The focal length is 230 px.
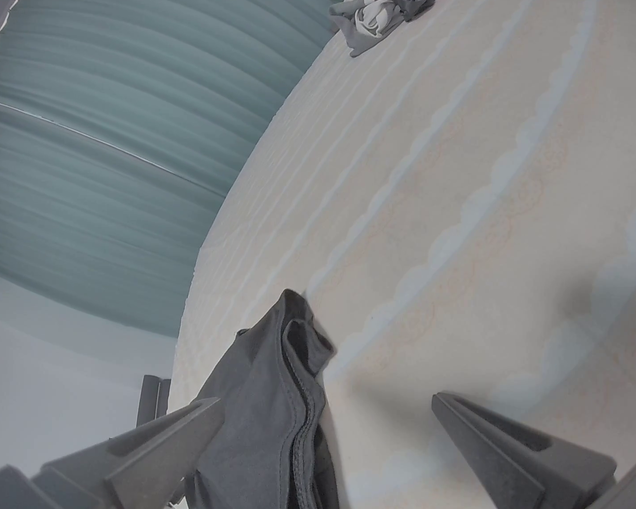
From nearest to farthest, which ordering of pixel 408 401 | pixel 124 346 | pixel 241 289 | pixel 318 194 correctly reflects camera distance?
1. pixel 408 401
2. pixel 318 194
3. pixel 241 289
4. pixel 124 346

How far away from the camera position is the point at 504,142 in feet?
0.346

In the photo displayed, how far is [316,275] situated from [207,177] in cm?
159.5

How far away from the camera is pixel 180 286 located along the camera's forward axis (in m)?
1.847

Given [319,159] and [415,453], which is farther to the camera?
[319,159]

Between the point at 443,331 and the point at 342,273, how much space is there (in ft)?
0.298

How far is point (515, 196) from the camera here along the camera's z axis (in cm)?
9.2

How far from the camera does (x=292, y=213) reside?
30.9 centimetres

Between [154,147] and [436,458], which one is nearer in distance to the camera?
[436,458]

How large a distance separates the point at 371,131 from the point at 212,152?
4.957ft

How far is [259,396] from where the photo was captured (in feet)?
0.548

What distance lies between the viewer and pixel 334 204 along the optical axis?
22.9 centimetres

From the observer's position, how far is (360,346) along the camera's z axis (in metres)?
0.132

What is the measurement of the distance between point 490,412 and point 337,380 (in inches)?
3.65

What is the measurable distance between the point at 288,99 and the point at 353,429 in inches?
47.19

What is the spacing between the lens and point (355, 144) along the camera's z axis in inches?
9.73

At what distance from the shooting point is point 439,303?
0.104 meters

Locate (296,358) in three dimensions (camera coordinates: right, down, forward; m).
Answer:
(-0.015, 0.072, 0.149)

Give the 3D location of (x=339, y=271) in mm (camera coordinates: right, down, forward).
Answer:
(17, 13, 179)

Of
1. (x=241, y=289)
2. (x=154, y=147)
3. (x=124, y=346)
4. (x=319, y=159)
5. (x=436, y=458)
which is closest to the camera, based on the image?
(x=436, y=458)

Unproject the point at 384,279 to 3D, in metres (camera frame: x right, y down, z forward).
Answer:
(0.042, 0.015, 0.140)

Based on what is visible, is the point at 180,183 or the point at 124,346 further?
the point at 124,346

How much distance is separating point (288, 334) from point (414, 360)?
92mm
